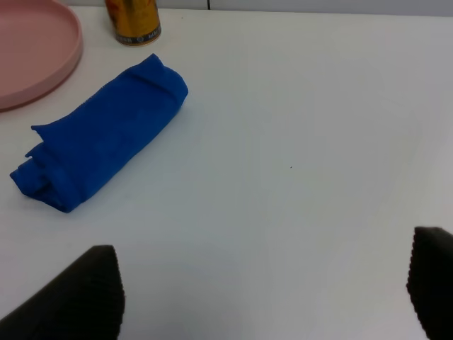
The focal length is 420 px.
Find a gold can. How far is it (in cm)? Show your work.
Location: (134, 18)
Endpoints: (112, 23), (159, 23)
Apparent size = 159 - 112 = 47 px
Real size ~ 6.2 cm
Depth = focal length * real size / apparent size = 420 * 6.2 / 47 = 55.4 cm
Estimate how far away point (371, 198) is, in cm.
42.4
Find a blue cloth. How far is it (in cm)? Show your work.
Location: (85, 146)
Endpoints: (25, 195), (163, 66)
Apparent size = sqrt((163 - 25)**2 + (195 - 66)**2) = 189 px
Real size ~ 19.0 cm
Depth = focal length * real size / apparent size = 420 * 19.0 / 189 = 42.2 cm
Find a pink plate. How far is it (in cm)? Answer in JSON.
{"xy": [39, 30], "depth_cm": 60.7}
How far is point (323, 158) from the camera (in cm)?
45.8
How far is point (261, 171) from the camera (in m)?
0.450
